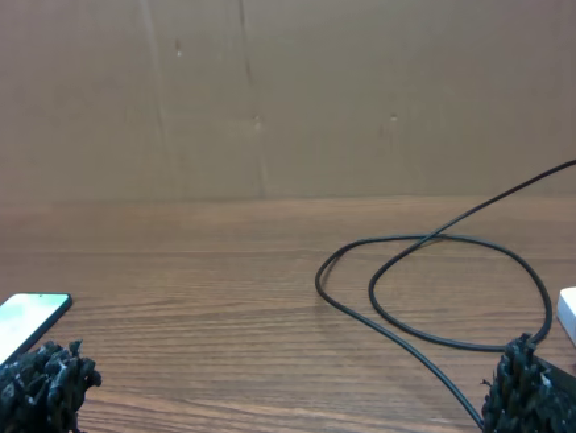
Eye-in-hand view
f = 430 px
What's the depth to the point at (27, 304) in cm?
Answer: 44.9 cm.
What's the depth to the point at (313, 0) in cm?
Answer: 53.2 cm.
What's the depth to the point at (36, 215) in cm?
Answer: 69.2 cm.
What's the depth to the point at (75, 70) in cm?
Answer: 63.2 cm.
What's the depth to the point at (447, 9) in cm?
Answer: 50.7 cm.
